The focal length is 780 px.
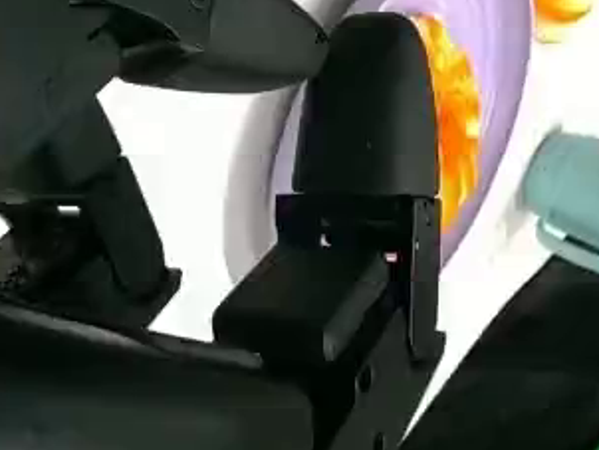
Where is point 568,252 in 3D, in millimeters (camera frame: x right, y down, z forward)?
(200, 21, 573)

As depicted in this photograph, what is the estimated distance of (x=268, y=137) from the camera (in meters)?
0.303

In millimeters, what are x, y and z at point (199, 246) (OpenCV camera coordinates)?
(-37, 8, 292)

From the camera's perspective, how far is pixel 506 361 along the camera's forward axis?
961 mm

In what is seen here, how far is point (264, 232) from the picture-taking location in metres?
0.325

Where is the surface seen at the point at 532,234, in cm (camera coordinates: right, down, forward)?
(19.4, 0.8, 64.3)

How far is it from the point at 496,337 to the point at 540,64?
55.6 cm

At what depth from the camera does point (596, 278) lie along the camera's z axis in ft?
3.401

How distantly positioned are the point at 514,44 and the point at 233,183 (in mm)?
191

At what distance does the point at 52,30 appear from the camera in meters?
0.079

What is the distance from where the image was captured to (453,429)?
909 mm

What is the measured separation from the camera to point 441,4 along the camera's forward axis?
1.173 ft

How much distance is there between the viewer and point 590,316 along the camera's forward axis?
3.262ft

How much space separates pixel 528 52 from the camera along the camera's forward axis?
40.4cm
